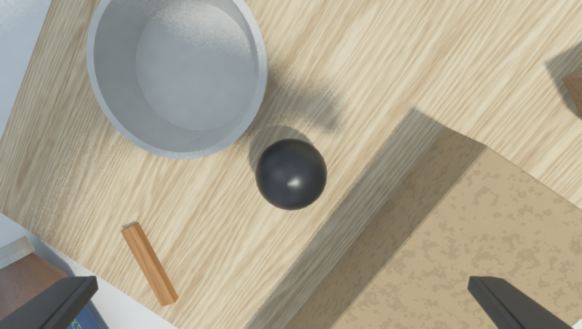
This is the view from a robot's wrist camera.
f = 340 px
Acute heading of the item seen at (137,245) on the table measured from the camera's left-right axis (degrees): 67 degrees
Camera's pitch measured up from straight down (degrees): 16 degrees
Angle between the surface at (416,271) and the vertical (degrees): 90 degrees
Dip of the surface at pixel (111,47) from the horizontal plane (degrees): 72 degrees
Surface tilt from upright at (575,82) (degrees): 0 degrees
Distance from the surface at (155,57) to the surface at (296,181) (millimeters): 123 millimetres
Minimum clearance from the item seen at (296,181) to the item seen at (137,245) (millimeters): 105 millimetres
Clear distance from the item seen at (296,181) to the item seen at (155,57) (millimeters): 16 millimetres
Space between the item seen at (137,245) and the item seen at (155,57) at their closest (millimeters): 71 millimetres
